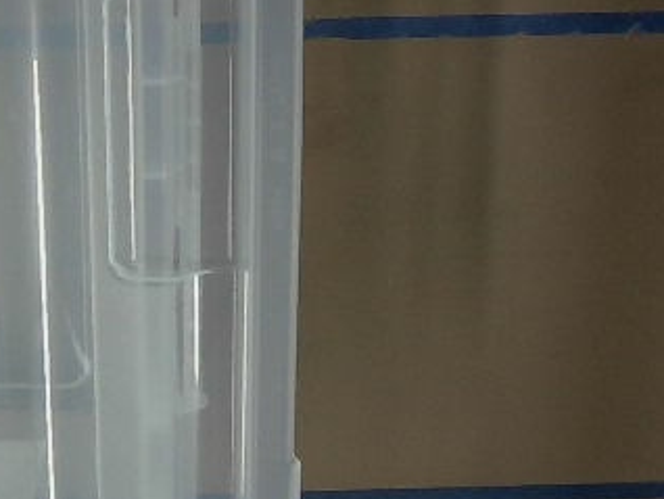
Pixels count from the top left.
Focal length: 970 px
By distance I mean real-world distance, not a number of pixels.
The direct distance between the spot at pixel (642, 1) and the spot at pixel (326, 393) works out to 23.9cm.
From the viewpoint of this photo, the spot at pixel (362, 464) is 51.0cm away.
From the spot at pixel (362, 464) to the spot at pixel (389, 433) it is 2.2cm.
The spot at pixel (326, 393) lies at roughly 49.6cm from the camera.
